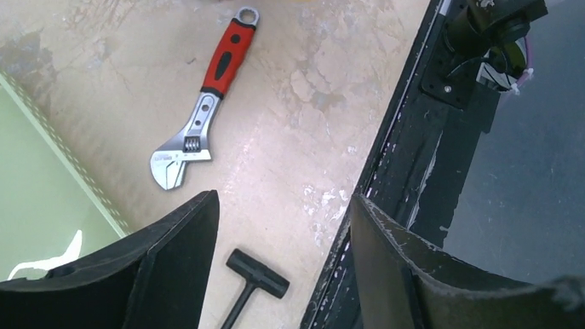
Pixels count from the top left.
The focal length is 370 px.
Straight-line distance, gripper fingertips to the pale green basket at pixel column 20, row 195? 0.394 m.
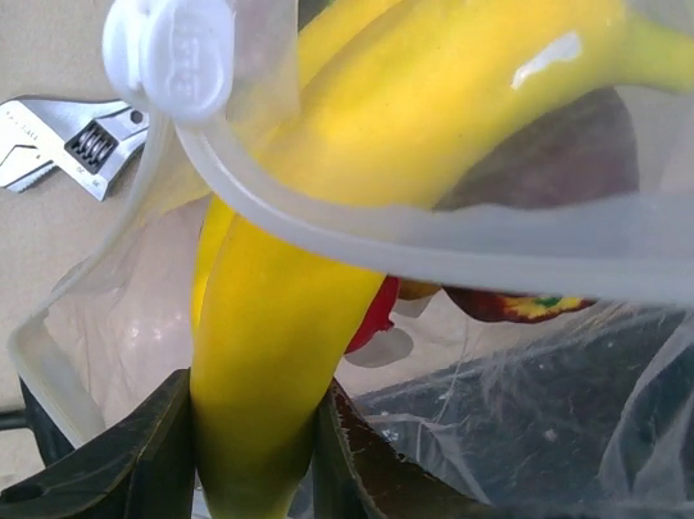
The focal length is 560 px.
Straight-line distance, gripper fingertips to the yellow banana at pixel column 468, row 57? 0.093 m.
